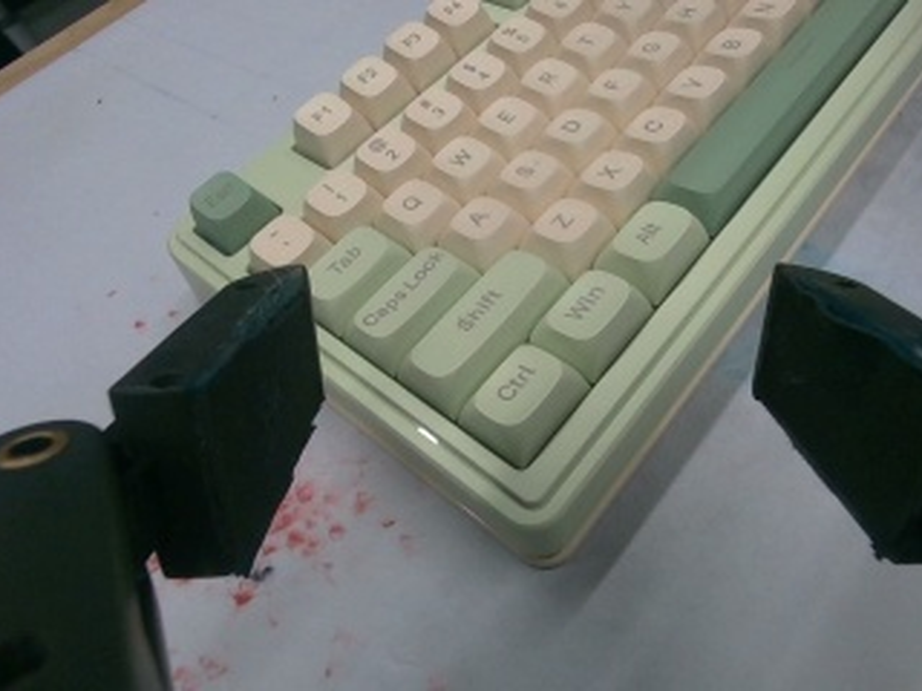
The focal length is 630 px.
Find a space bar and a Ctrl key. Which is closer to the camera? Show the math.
Space bar: at (721, 168), depth: about 14.7 cm
Ctrl key: at (534, 390), depth: about 12.4 cm
Comparison: 12.4 < 14.7
Closer: Ctrl key
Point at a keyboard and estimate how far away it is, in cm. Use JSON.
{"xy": [540, 194], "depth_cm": 15.4}
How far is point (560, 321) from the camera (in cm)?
13.1
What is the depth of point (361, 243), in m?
0.154
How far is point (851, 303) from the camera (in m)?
0.087
